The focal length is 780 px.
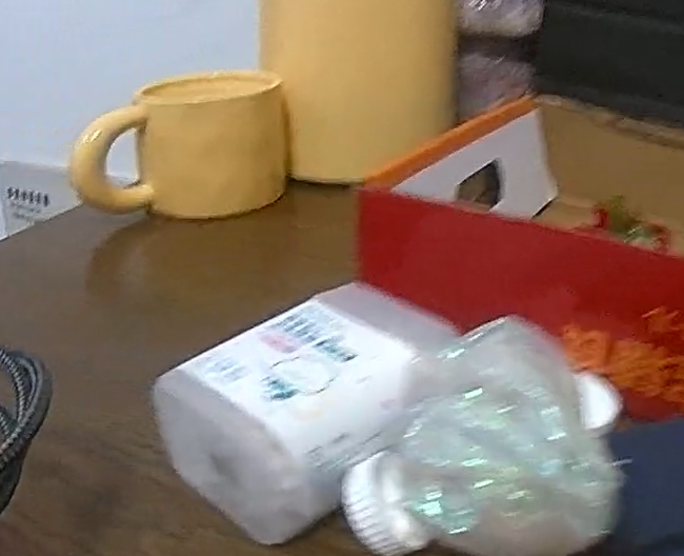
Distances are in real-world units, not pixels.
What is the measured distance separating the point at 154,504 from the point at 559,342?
155mm

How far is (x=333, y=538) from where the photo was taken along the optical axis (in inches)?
8.76

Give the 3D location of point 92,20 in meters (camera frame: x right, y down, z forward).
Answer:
(-0.353, -0.370, 1.030)

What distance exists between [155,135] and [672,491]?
371mm

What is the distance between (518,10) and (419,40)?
0.132m

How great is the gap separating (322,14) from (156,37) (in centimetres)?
54.8

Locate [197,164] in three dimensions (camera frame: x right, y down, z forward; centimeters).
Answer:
(-8.8, -7.0, 46.9)

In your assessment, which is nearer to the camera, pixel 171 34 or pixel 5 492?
pixel 5 492

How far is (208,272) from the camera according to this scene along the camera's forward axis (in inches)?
16.10

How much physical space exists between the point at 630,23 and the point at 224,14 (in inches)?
20.14

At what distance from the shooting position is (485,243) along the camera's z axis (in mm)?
281

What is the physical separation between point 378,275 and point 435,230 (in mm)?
34

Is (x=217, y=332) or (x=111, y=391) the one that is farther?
(x=217, y=332)

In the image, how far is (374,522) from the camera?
20.4cm

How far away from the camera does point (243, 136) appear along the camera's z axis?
0.471m

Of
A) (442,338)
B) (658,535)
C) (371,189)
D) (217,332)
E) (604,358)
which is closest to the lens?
(658,535)

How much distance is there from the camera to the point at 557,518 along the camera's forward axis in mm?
186

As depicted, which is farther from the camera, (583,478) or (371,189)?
(371,189)

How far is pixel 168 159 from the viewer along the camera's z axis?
1.543 ft

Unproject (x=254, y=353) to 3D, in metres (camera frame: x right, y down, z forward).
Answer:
(-0.027, 0.023, 0.243)

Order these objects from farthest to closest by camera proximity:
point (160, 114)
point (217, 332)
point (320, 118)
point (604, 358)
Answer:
1. point (320, 118)
2. point (160, 114)
3. point (217, 332)
4. point (604, 358)

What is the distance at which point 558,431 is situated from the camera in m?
0.189

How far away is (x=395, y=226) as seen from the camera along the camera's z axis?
29.9cm
